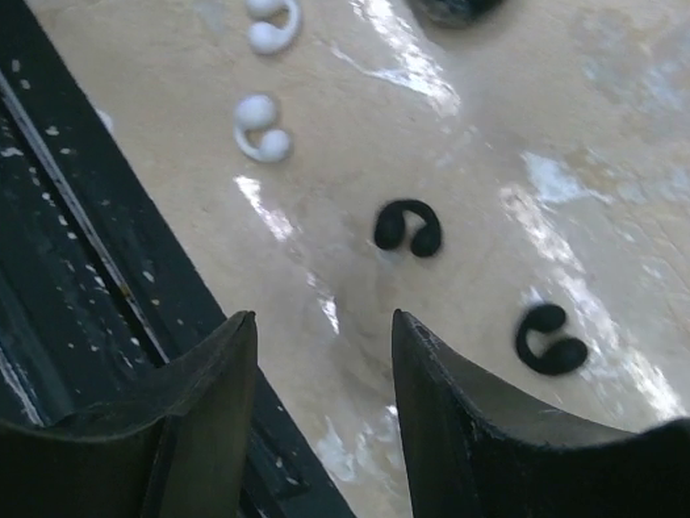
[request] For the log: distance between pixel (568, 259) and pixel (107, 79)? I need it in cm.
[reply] 21.4 centimeters
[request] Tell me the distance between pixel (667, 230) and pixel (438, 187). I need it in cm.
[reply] 8.4 centimeters
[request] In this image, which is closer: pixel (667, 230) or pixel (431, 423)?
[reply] Pixel (431, 423)
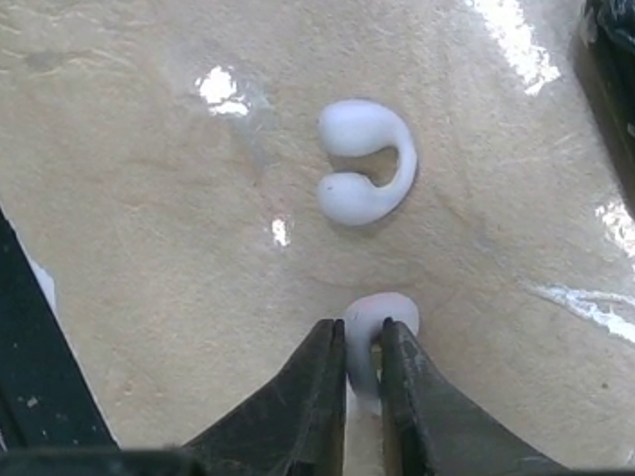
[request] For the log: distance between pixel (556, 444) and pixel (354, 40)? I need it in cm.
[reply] 10.4 centimeters
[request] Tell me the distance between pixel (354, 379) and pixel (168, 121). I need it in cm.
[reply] 7.9 centimeters
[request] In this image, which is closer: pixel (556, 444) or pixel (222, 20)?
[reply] Pixel (556, 444)
